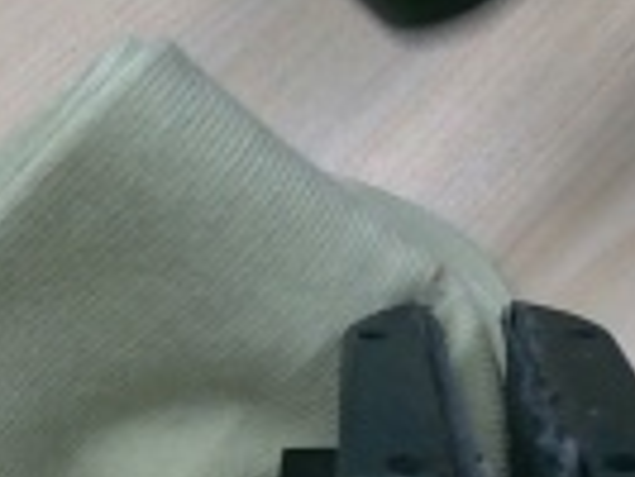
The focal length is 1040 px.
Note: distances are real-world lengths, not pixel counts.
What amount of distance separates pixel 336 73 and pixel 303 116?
0.01 m

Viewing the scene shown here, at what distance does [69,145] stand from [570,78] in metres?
0.10

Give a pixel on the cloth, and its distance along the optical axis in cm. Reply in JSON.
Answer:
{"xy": [97, 321], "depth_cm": 10.1}

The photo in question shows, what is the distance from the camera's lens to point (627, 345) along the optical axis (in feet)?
0.47

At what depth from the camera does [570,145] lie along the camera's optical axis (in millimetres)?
163

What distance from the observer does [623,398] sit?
0.08 m

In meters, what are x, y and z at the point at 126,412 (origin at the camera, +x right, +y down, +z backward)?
(-0.019, 0.017, -0.104)

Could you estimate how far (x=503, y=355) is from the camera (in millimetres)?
96

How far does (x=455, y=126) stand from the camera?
165 millimetres

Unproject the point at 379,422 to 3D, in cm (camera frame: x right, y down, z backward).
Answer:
(0.5, 1.4, -7.7)

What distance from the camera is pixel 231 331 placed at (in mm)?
97

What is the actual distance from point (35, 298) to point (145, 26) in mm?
78

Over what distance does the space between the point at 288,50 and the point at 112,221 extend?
8.5 cm

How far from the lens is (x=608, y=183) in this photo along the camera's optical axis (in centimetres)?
15.9

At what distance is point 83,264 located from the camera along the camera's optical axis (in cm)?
9.8
